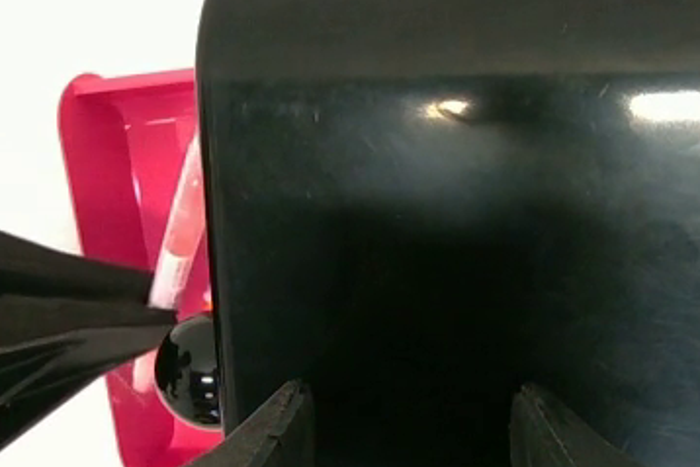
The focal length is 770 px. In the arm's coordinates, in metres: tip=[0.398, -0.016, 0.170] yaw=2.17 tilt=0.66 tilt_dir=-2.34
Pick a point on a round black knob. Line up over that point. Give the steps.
Round black knob: at (188, 376)
Spot straight below the gripper: (414, 393)
Offset right in the picture ≈ -0.060 m
Offset up in the picture ≈ -0.008 m (measured parallel to the ground, though from here the point appears above the landing spot)
Picture right, in the arm's axes = (cos(yaw), sin(yaw)) = (cos(2.17), sin(2.17)) = (-0.564, 0.826)
Picture up, in the arm's axes = (-sin(yaw), cos(yaw)) = (-0.826, -0.564)
Move = offset right · picture right + offset up · picture up = -0.060 · (-0.564, 0.826) + (-0.008) · (-0.826, -0.564) = (0.040, -0.045) m
New position = tip + move = (0.398, -0.016) + (0.040, -0.045) = (0.438, -0.061) m
Length of the move = √(0.040² + (-0.045)²) = 0.060 m
Lined up before moving (within 0.02 m)? 0.060 ≥ 0.02, so no
